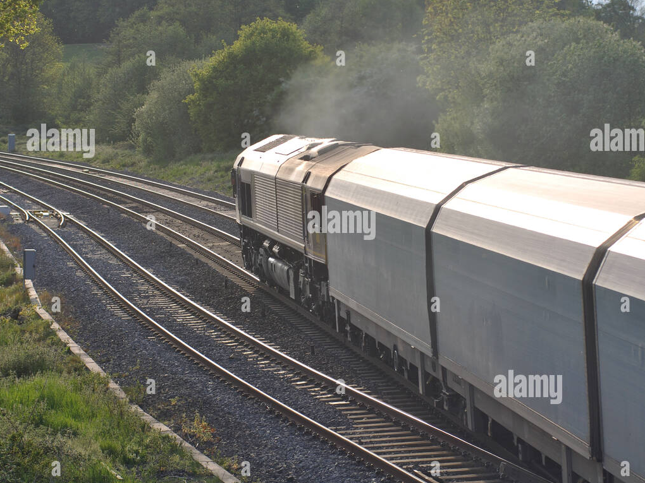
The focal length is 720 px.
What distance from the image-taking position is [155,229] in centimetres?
2624

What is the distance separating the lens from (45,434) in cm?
980

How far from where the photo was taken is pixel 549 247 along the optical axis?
708 centimetres

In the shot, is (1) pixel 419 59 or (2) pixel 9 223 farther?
(1) pixel 419 59

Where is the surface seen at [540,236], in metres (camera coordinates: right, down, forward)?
(2.22, -0.05, 7.29)

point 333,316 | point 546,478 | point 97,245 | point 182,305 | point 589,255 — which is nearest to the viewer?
point 589,255

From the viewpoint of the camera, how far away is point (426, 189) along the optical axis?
34.2ft

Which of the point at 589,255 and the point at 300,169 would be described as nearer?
the point at 589,255

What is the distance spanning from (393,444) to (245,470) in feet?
6.89

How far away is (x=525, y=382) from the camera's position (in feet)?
24.9

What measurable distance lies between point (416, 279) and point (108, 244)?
16.2 meters

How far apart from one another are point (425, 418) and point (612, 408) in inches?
191

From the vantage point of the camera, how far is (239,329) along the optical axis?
51.8ft

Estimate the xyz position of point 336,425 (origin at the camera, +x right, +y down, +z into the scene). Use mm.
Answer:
(215, 2770, 10776)

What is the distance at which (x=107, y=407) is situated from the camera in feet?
36.7

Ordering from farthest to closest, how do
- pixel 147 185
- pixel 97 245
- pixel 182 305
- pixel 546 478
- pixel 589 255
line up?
pixel 147 185, pixel 97 245, pixel 182 305, pixel 546 478, pixel 589 255

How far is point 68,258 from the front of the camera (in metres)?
22.6

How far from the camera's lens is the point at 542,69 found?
27192 mm

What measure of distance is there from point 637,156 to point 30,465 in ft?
71.9

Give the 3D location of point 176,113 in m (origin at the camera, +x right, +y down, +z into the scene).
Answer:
(-9.43, -8.31, 46.97)

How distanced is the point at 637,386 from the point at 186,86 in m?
45.3

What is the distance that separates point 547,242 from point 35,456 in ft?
21.3
